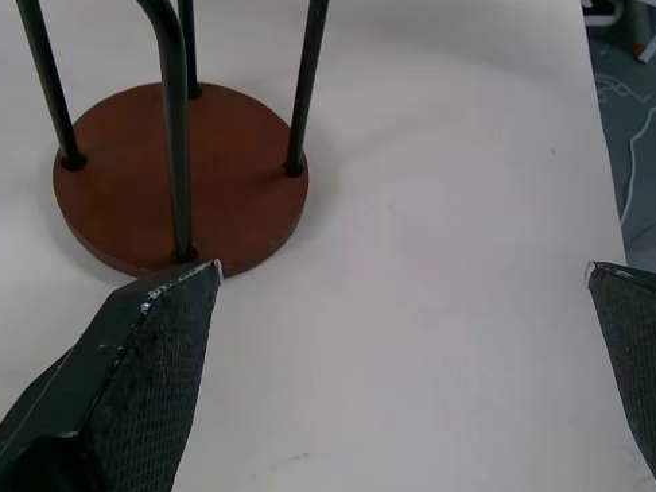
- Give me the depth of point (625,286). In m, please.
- About 0.086 metres.
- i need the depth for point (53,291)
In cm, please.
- Somewhere near 19.4 centimetres.
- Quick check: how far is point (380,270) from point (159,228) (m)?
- Somewhere around 0.089 metres.
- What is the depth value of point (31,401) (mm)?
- The camera is 62 millimetres from point (31,401).
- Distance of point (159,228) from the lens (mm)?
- Approximately 206 millimetres.
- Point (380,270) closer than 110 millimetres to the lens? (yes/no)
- No
